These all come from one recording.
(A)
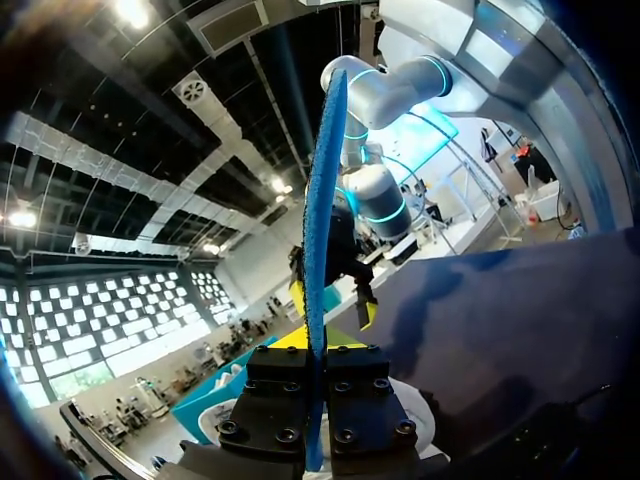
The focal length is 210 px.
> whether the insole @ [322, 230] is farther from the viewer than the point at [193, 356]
No
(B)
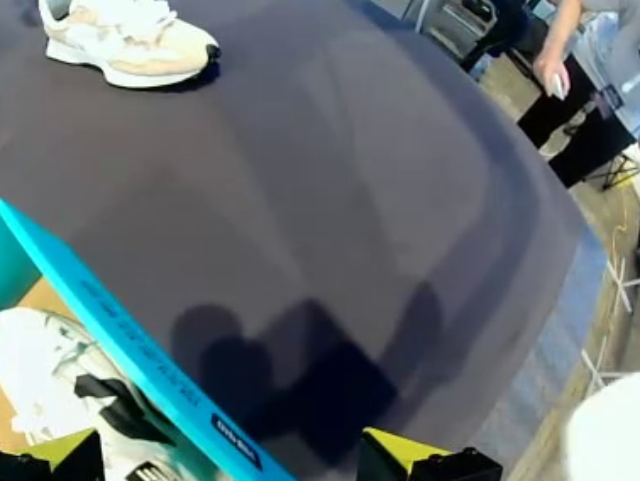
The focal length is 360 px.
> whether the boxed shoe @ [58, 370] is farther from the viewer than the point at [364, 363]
No
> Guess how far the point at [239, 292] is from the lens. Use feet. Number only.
1.1
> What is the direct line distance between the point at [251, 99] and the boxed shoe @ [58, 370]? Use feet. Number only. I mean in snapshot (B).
1.2
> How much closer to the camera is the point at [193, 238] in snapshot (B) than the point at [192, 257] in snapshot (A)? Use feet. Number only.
25.0
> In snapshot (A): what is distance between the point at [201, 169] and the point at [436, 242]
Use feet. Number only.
20.4
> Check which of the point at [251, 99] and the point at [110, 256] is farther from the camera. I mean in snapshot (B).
point at [251, 99]
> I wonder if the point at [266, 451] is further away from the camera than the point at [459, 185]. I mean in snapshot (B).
No
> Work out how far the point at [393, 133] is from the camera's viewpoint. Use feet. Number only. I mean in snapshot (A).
5.7
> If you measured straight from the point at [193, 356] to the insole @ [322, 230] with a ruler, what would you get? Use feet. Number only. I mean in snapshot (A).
26.5
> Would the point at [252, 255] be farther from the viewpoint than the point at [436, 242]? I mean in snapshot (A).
Yes
